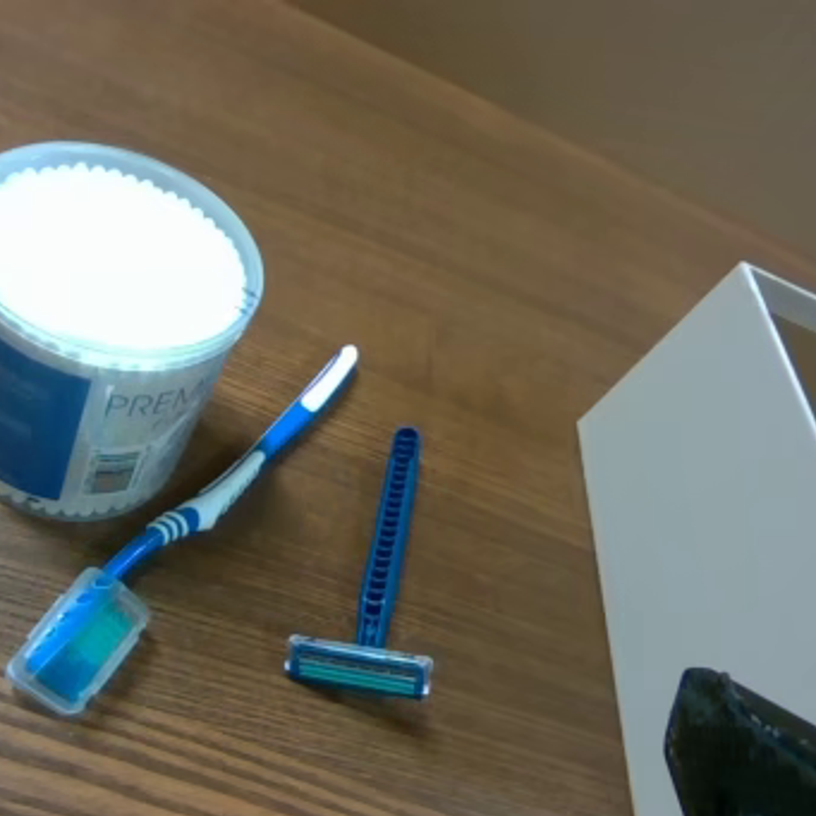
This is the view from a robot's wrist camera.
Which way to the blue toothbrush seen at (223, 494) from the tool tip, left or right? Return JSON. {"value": "left"}
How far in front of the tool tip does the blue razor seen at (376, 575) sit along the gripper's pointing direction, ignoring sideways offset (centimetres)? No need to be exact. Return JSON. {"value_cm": 15}
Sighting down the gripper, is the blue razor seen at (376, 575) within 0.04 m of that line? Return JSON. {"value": false}
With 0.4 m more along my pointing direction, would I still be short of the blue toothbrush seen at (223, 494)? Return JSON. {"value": false}
